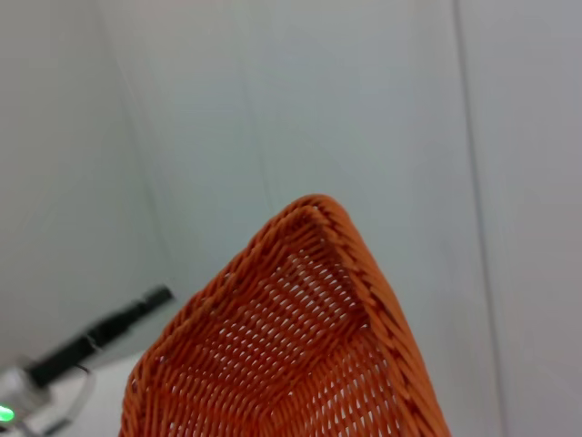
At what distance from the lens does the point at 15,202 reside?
0.882 m

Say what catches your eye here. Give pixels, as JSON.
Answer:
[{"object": "basket", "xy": [300, 346]}]

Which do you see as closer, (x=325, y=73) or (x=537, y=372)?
(x=537, y=372)

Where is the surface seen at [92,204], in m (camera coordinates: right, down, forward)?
(-0.357, -0.027, 0.967)

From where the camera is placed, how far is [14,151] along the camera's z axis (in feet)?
2.872

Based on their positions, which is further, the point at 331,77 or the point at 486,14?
the point at 331,77

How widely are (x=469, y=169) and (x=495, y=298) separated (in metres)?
0.099

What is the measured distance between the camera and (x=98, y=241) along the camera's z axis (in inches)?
38.55

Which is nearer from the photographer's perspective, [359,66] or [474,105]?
[474,105]

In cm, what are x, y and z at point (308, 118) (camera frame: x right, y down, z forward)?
(1.1, -10.1, 54.9)

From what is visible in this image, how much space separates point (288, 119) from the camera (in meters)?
0.580

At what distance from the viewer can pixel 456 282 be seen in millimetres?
444

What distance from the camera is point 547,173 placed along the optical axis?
0.348 metres

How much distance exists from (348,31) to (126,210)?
66.8 cm

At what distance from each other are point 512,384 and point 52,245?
76.6cm

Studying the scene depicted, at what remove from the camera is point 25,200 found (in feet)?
2.930

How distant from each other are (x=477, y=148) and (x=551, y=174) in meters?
0.057

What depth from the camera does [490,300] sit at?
418mm
